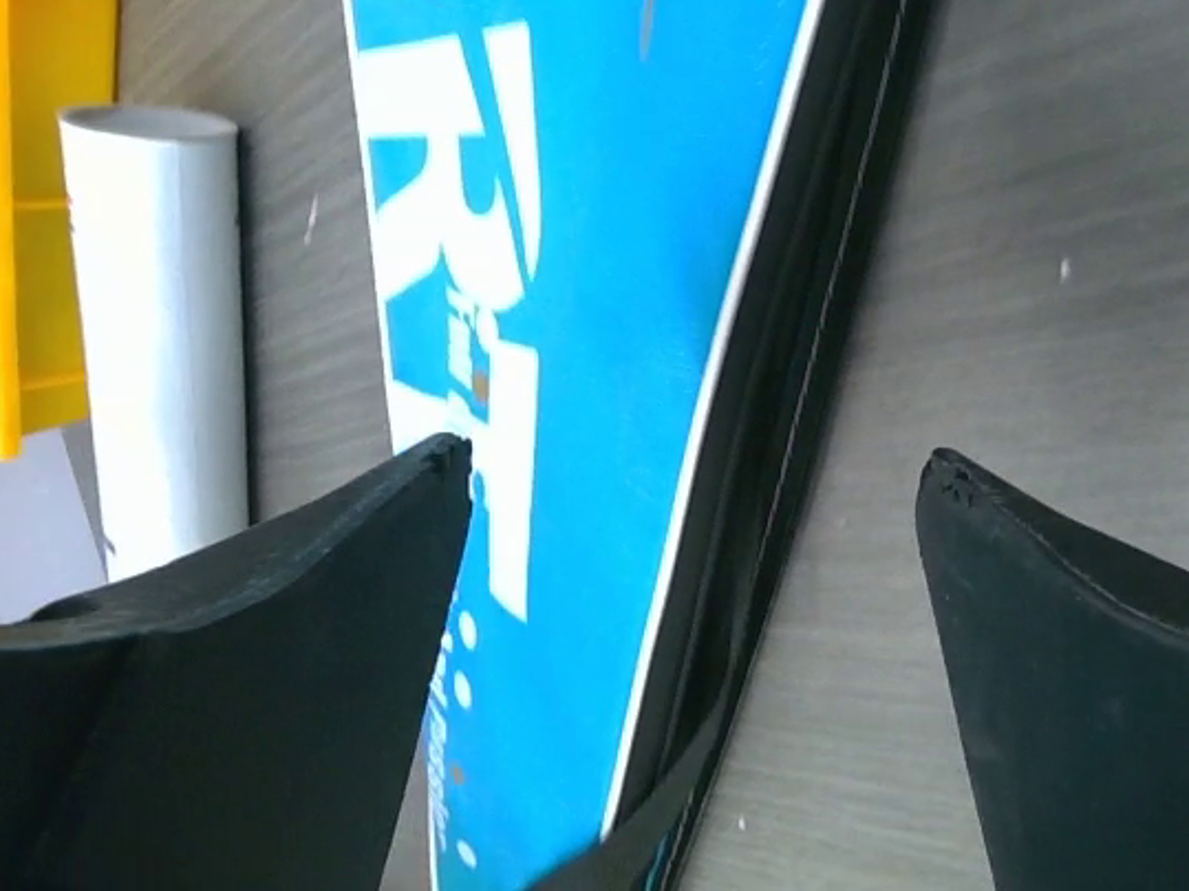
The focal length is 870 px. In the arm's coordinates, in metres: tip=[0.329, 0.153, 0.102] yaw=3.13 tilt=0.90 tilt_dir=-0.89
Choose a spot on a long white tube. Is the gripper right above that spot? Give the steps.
Long white tube: at (151, 173)
Spot straight below the gripper: (910, 373)
Offset right in the picture ≈ -0.308 m
Offset up in the picture ≈ 0.045 m
Picture right, in the arm's axes = (cos(yaw), sin(yaw)) = (cos(3.13), sin(3.13)) = (-1.000, 0.012)
Picture up, in the arm's axes = (-sin(yaw), cos(yaw)) = (-0.012, -1.000)
Move = offset right × picture right + offset up × picture up = -0.308 × (-1.000, 0.012) + 0.045 × (-0.012, -1.000) = (0.307, -0.049) m
Target = tip + move = (0.329, 0.153) + (0.307, -0.049) = (0.636, 0.104) m
Distance to move = √(0.307² + (-0.049)²) = 0.311 m
Lined up (within 0.02 m)? 0.311 ≥ 0.02, so no
